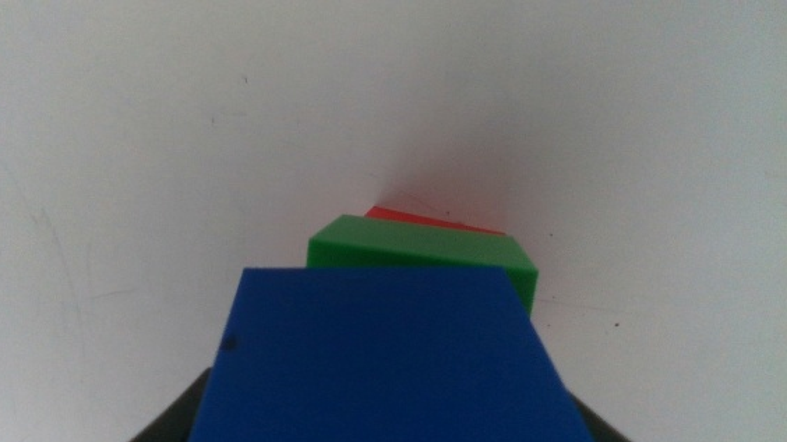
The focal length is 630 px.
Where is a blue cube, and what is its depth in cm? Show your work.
Position in the image: (385, 384)
Edges: (208, 384), (561, 384)
Size in the image = 561 - 208 = 353 px
True size ≈ 5.0 cm
Distance = focal length * true size / size in the image = 630 * 5.0 / 353 = 8.9 cm
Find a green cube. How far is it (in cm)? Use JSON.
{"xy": [431, 251], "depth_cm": 13.4}
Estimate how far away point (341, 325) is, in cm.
10.4
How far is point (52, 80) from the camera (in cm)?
24.1
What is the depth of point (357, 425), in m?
0.081
